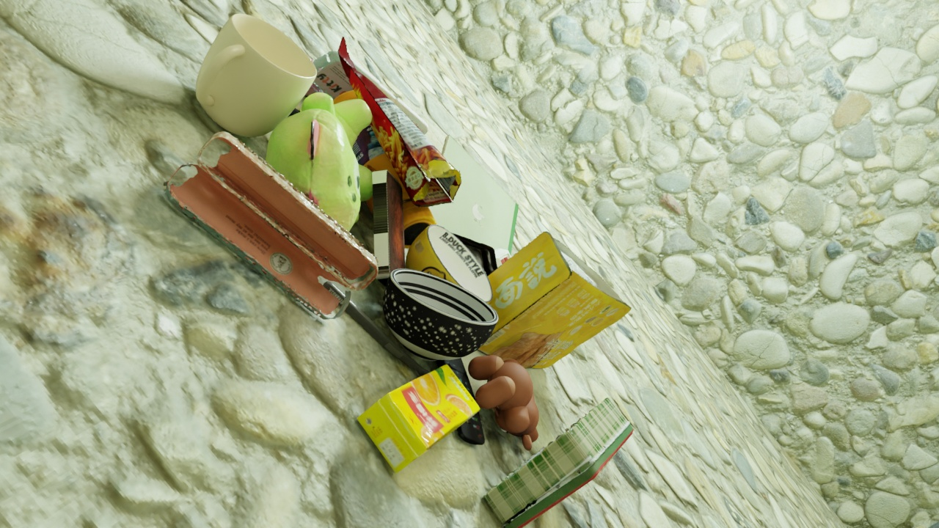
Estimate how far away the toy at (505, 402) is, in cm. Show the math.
Edges: (502, 358), (525, 448)
True span across the line of sight ~ 10.4 cm
Apparent span = sqrt((525 - 502)**2 + (448 - 358)**2) = 93 px
Focal length ~ 670 px
Distance = focal length * true span / apparent span = 670 * 10.4 / 93 = 74.9 cm
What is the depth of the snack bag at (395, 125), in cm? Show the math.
Edges: (338, 47), (458, 188)
True span across the line of sight ~ 22.5 cm
Apparent span = sqrt((458 - 338)**2 + (188 - 47)**2) = 185 px
Distance = focal length * true span / apparent span = 670 * 22.5 / 185 = 81.5 cm
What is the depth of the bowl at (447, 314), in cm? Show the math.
Edges: (386, 285), (489, 337)
True span across the line of sight ~ 11.9 cm
Apparent span = sqrt((489 - 386)**2 + (337 - 285)**2) = 115 px
Distance = focal length * true span / apparent span = 670 * 11.9 / 115 = 69.3 cm
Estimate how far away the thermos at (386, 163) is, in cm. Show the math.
Edges: (338, 94), (401, 236)
True span across the line of sight ~ 20.3 cm
Apparent span = sqrt((401 - 338)**2 + (236 - 94)**2) = 155 px
Distance = focal length * true span / apparent span = 670 * 20.3 / 155 = 87.7 cm
